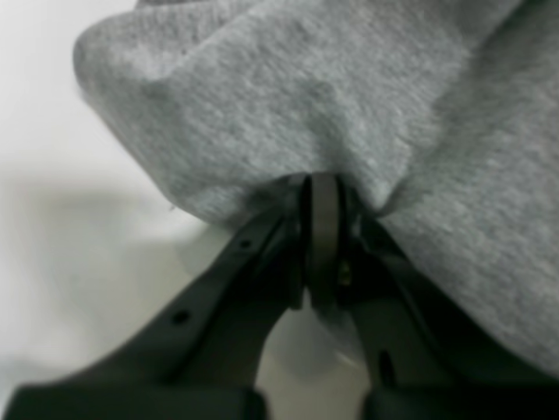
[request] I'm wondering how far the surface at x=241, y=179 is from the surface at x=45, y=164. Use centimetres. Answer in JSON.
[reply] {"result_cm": 7.9}
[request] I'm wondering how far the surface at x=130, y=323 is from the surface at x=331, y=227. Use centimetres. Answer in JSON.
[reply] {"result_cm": 8.3}
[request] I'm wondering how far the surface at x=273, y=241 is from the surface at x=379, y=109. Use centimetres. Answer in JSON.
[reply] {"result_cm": 6.9}
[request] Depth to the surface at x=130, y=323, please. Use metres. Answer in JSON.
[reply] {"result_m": 0.121}
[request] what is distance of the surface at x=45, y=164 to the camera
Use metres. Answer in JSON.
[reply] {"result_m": 0.134}
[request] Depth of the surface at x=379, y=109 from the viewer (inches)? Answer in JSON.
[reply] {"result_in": 4.6}
